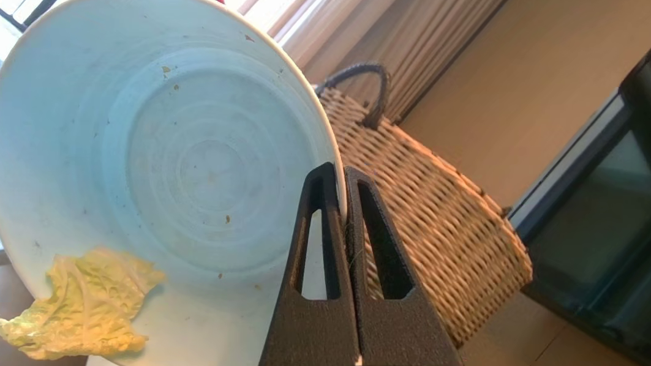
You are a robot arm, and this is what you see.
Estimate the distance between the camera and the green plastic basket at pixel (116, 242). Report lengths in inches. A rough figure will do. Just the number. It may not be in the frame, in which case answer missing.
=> missing
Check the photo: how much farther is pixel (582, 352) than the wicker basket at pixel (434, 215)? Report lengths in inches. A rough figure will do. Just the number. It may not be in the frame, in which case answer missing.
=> 6
